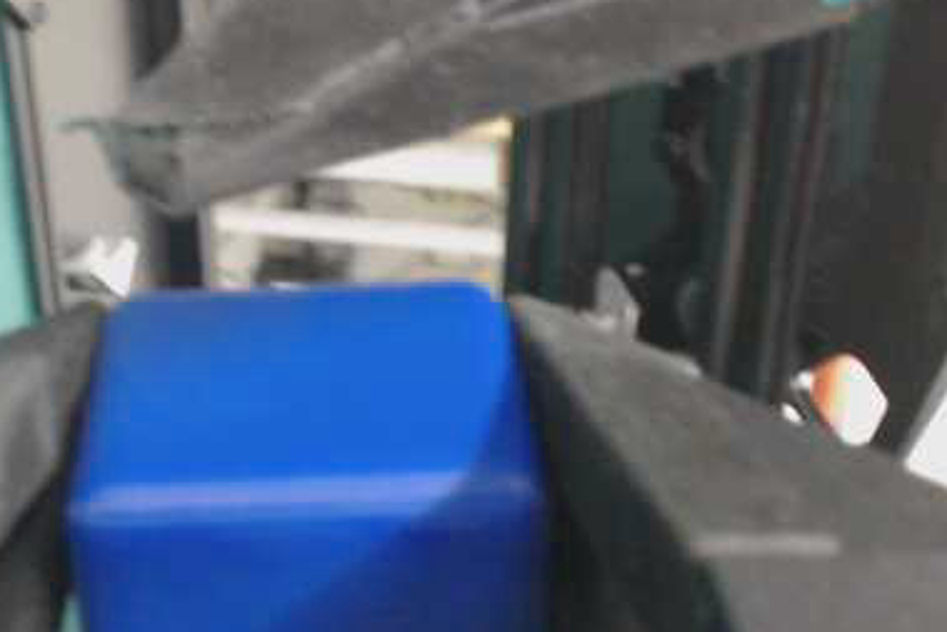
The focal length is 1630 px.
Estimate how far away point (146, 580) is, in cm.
13.0
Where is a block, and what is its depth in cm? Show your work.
Location: (308, 565)
Opposite edges: (74, 564), (541, 552)
Span in pixels = √((541 − 74)² + (564 − 552)²) = 467 px
Actual span ≈ 3.7 cm
Depth = focal length × actual span ÷ span in pixels = 1630 × 3.7 ÷ 467 = 12.9 cm
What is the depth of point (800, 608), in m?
0.086
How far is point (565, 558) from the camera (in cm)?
12.9
